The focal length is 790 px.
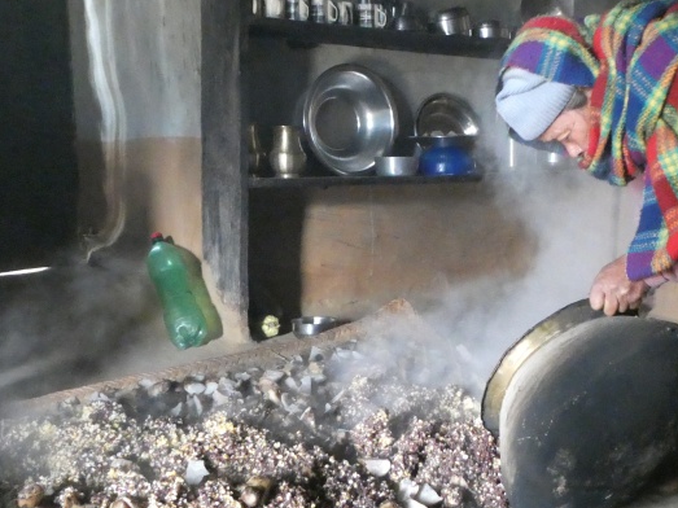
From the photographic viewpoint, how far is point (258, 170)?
2991 mm

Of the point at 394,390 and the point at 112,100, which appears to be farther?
the point at 112,100

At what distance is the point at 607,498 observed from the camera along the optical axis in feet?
5.15

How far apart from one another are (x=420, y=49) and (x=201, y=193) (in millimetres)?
1068

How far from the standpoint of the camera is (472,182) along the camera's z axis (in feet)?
11.0

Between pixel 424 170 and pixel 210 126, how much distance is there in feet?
2.72

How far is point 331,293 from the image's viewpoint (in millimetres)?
3329

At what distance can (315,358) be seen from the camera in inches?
96.8

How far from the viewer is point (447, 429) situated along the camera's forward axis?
6.45 ft

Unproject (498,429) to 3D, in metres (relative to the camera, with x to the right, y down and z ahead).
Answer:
(0.36, 0.40, 1.74)

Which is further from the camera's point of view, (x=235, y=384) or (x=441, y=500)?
(x=235, y=384)

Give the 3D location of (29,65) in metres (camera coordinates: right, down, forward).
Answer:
(-1.35, -0.82, 3.76)

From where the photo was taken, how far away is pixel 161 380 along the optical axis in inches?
87.7

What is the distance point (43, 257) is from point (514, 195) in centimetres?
222

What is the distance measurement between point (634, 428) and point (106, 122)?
3.06m

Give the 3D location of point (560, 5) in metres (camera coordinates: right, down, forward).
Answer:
(1.03, -1.14, 3.67)

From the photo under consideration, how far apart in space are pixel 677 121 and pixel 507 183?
2261mm

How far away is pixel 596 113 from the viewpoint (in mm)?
1533

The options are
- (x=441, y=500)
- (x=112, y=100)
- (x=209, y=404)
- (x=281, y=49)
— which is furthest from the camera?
(x=112, y=100)

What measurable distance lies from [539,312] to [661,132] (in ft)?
6.53

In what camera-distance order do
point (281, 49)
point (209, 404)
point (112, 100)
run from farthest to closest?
point (112, 100) → point (281, 49) → point (209, 404)

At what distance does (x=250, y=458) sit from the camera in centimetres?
178

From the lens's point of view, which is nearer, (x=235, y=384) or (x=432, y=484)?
(x=432, y=484)
